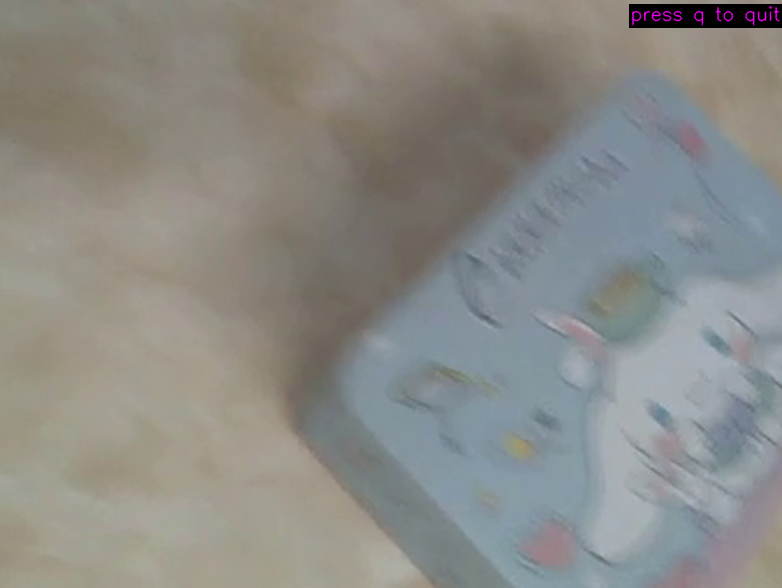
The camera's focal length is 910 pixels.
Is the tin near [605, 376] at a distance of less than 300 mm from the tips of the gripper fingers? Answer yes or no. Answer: yes
